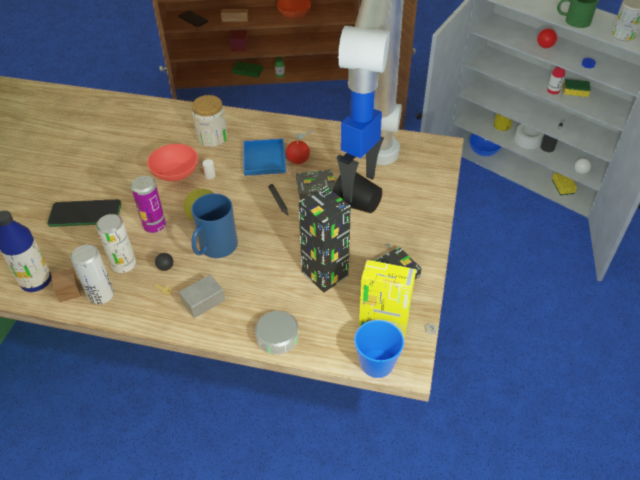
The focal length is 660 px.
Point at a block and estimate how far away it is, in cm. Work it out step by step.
Position in the image: (202, 296)
Endpoints: (184, 306), (219, 286)
Size in pixels = √((219 − 184)² + (306 − 286)²) = 40 px
Physical size ≈ 8.0 cm
Depth = focal length × physical size / size in pixels = 660 × 8.0 / 40 = 132.0 cm
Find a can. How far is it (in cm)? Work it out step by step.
Position in the image: (116, 243)
Endpoints: (104, 247), (128, 239)
Size in pixels = √((128 − 104)² + (247 − 239)²) = 25 px
Physical size ≈ 5.0 cm
Depth = focal length × physical size / size in pixels = 660 × 5.0 / 25 = 132.0 cm
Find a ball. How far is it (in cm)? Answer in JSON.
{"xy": [164, 261], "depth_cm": 139.5}
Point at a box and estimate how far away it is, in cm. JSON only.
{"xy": [314, 182], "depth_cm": 156.5}
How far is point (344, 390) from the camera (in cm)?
203.8
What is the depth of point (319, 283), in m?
1.370
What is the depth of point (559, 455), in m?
1.890
